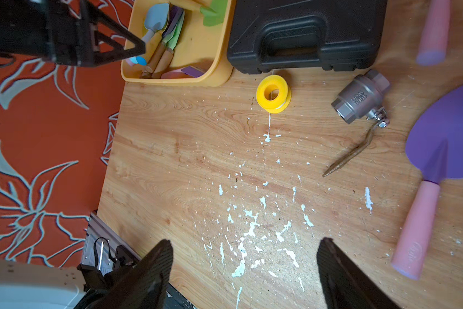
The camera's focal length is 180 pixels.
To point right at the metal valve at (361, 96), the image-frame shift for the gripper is up.
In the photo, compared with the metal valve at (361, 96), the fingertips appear lower.
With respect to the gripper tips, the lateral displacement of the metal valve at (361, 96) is 148 millimetres right.
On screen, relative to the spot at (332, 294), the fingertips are higher.
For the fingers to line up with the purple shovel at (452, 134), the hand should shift 246 millimetres right.
